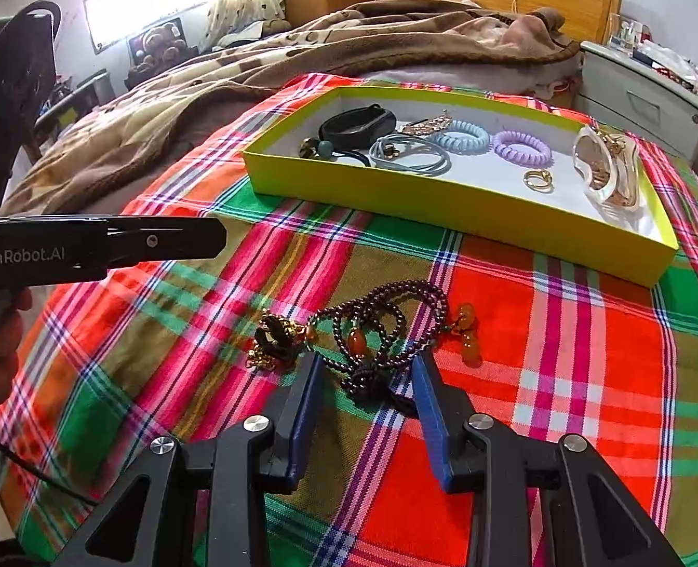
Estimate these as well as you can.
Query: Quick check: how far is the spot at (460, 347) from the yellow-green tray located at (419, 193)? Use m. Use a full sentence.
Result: The distance separating the spot at (460, 347) and the yellow-green tray located at (419, 193) is roughly 0.081 m.
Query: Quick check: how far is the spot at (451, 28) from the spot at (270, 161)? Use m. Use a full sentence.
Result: The distance separating the spot at (451, 28) and the spot at (270, 161) is roughly 1.066 m.
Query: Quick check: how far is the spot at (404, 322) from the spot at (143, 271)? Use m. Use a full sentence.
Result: The distance separating the spot at (404, 322) and the spot at (143, 271) is roughly 0.169 m.
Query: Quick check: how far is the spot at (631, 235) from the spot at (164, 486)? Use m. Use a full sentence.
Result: The distance separating the spot at (631, 235) and the spot at (164, 486) is roughly 0.205 m.
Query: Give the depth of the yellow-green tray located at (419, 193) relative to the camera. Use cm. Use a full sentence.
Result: Looking through the camera, the yellow-green tray located at (419, 193) is about 15.9 cm away.
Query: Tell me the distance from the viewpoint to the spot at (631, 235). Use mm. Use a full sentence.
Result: The spot at (631, 235) lies at roughly 112 mm from the camera.
